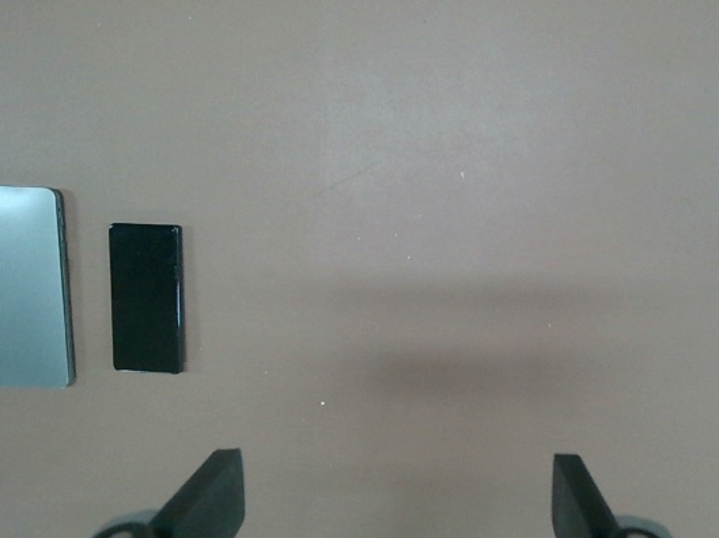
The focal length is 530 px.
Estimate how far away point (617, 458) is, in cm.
57.5
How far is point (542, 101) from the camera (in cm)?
52.2
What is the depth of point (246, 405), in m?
0.571
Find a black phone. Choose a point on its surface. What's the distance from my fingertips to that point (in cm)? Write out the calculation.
Where the fingertips would meet: pixel (403, 465), depth ≈ 16.4 cm
Black phone: pixel (143, 250), depth ≈ 54.3 cm
Ahead = object depth - fingertip depth = 54.3 - 16.4 = 37.9 cm
Right of the fingertips ≈ -29.6 cm
Down from the fingertips ≈ -8.4 cm
Distance = √(ahead² + right² + down²) = √(37.9² + (-29.6)² + (-8.4)²) = 48.8 cm
